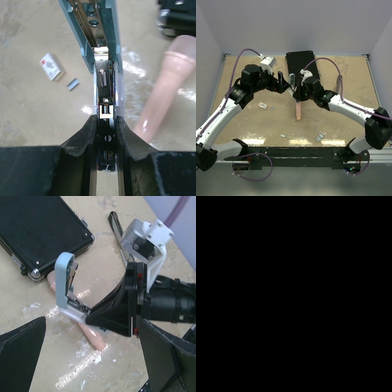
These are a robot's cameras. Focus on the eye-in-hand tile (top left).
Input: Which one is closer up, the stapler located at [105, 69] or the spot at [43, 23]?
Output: Should be the stapler located at [105, 69].
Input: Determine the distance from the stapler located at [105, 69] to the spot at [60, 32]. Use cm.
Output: Roughly 27.5cm in a straight line.
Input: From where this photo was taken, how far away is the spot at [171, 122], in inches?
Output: I'd say 9.9in.
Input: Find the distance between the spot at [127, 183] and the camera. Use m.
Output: The spot at [127, 183] sits about 0.061m away.
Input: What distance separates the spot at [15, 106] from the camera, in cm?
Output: Roughly 40.8cm.
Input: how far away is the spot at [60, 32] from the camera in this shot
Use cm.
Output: It's roughly 35.6cm from the lens.
